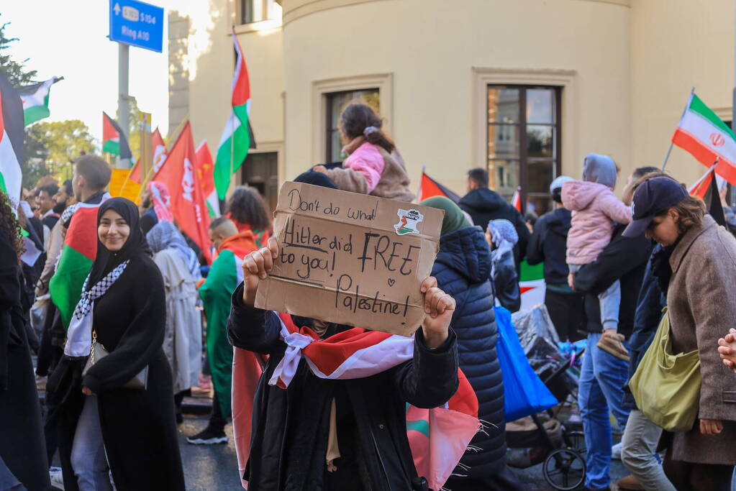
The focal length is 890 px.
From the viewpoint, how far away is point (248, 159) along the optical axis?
59.6ft

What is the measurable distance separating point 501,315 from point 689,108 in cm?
306

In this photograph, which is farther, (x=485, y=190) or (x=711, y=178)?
(x=485, y=190)

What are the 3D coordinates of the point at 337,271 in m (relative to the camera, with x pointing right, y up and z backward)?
(-0.10, -0.08, -2.78)

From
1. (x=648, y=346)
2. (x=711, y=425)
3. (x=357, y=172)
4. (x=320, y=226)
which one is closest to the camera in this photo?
(x=320, y=226)

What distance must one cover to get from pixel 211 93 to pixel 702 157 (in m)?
13.1

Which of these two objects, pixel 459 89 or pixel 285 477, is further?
pixel 459 89

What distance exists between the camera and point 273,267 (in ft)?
9.09

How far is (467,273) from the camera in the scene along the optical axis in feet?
14.4

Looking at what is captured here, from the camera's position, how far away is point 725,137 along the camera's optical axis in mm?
6715

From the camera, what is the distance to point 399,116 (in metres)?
14.0

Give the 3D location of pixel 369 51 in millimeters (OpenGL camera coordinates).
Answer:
(23, 3086, -14133)

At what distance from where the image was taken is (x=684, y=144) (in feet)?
22.9

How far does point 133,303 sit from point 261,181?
13.6m

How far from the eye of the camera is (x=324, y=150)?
1510 centimetres

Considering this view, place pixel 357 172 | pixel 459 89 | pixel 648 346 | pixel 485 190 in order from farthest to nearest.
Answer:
pixel 459 89 > pixel 485 190 > pixel 357 172 > pixel 648 346

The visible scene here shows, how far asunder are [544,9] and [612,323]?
8948mm

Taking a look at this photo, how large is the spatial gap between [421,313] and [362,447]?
1.68 feet

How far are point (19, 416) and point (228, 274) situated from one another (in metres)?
3.17

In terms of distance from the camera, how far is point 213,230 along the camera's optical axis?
24.6ft

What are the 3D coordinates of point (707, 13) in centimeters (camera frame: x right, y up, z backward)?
(497, 340, -1302)

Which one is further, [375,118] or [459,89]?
[459,89]

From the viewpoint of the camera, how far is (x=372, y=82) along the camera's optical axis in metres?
14.2
